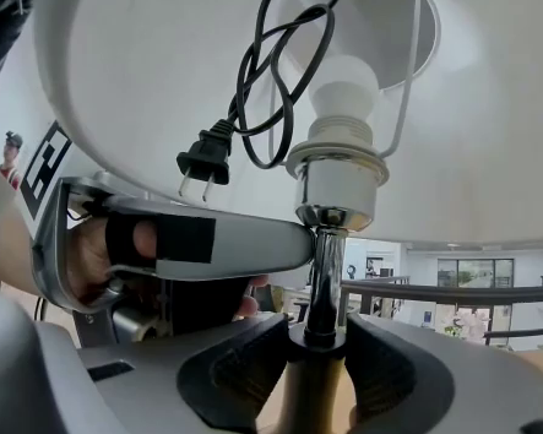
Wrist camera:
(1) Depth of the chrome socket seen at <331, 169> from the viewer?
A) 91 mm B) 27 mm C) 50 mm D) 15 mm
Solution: A
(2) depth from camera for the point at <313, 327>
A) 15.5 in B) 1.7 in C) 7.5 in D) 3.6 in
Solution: D
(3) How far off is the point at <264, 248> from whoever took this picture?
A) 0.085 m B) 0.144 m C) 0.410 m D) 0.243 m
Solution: A
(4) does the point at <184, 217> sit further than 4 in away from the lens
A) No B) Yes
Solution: A
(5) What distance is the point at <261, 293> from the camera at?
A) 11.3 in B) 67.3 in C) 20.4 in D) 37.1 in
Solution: B
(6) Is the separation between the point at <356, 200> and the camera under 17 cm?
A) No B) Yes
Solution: B
